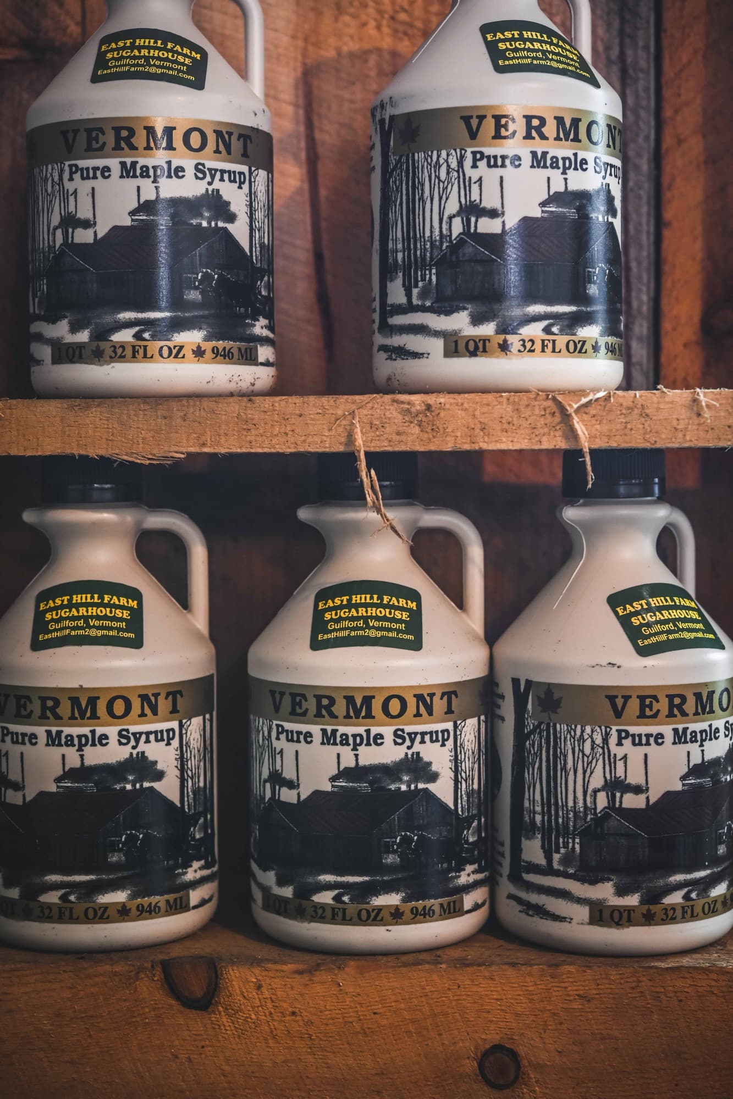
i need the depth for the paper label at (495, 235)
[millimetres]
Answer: 769mm or so.
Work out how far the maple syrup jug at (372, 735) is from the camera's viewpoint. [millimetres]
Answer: That's 786mm.
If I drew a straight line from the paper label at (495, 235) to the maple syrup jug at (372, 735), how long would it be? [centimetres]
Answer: Around 22.1cm, point to point.
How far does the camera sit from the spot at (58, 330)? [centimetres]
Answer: About 78.3cm.
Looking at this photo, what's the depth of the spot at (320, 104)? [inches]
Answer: Estimated at 35.6in.
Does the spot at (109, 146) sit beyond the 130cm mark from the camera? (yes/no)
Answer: no
